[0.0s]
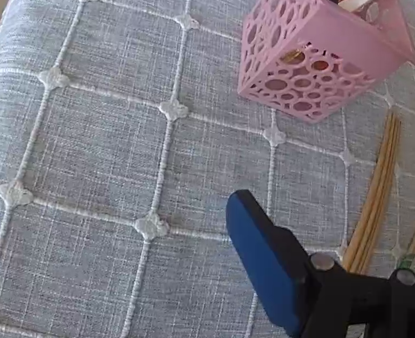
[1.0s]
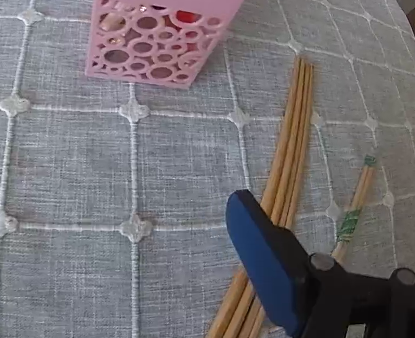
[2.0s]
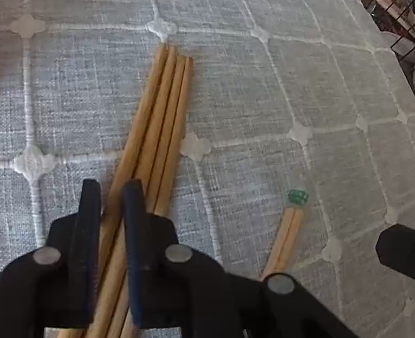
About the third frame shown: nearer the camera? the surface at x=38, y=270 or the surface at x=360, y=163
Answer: surface at x=38, y=270
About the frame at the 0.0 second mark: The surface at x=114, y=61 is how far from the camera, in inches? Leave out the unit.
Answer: 7.4
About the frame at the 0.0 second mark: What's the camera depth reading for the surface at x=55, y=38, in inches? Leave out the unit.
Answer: 6.9
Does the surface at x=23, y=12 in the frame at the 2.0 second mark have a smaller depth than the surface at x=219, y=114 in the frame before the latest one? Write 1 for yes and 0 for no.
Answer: 1
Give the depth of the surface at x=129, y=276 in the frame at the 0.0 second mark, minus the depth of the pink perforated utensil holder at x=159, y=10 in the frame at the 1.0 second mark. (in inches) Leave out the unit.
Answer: 0.8
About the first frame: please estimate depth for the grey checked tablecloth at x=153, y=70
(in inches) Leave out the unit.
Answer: 7.7
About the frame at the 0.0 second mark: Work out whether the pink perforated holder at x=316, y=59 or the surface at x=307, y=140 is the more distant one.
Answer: surface at x=307, y=140
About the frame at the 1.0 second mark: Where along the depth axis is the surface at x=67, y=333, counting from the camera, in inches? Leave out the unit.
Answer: 5.7
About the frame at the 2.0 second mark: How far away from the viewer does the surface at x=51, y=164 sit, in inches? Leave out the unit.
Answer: 4.8
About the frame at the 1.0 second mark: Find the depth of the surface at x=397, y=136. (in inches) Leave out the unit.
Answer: 11.5
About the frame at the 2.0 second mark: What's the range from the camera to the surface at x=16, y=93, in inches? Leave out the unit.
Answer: 4.8
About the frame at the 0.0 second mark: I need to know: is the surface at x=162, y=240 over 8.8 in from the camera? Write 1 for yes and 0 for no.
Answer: 0
